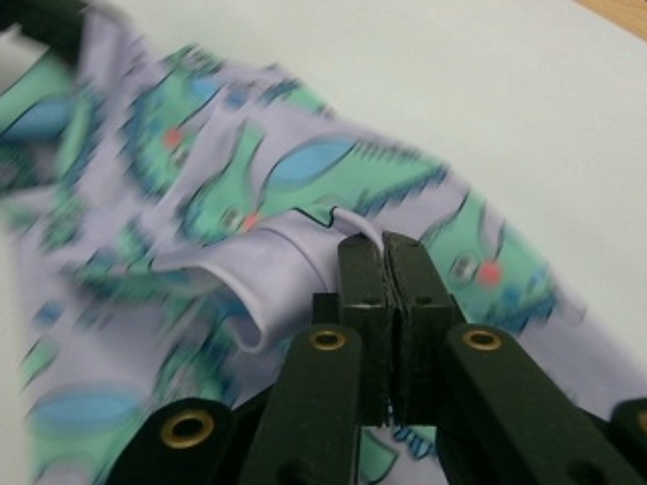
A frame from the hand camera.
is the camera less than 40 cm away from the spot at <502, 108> yep
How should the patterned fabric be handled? Pinch a fold and lift gently.
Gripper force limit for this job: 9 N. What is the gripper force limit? The gripper force limit is 9 N.
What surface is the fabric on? It is lying on a plain white surface.
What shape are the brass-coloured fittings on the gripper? They are round rings.
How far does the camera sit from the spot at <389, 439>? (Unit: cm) ~13.5 cm
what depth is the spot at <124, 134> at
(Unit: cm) ~20.5 cm
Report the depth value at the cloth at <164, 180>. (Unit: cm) ~19.7 cm
